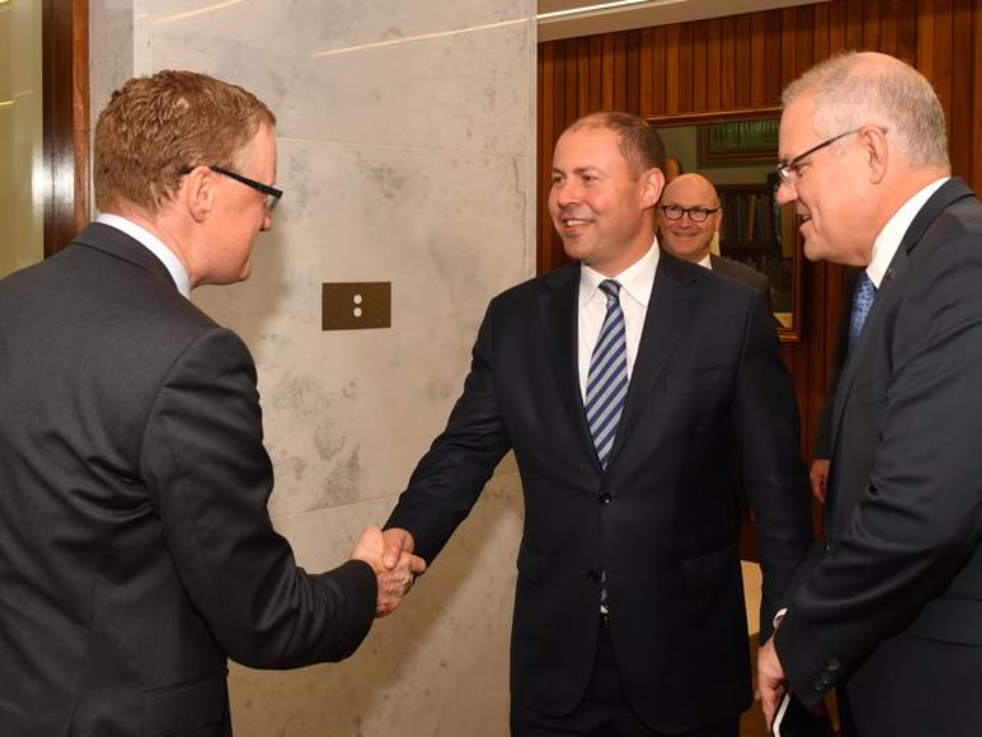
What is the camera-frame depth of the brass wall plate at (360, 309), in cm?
341.6
